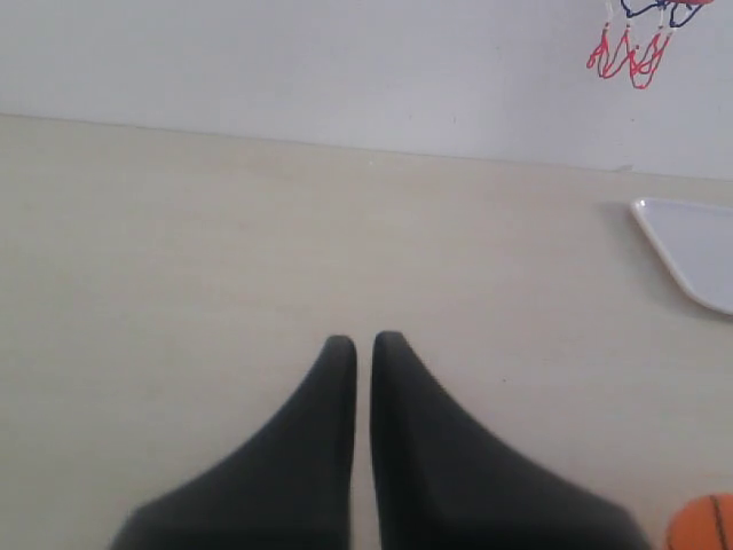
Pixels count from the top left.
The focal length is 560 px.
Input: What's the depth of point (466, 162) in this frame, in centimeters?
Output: ~70.3 cm.
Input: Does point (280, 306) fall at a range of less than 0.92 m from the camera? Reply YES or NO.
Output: YES.
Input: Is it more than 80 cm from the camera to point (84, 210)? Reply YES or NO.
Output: NO.
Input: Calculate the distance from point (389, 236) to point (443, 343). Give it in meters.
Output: ~0.145 m.
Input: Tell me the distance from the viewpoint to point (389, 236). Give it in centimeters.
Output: ~52.4 cm.
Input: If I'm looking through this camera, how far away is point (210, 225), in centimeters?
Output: ~50.6 cm.
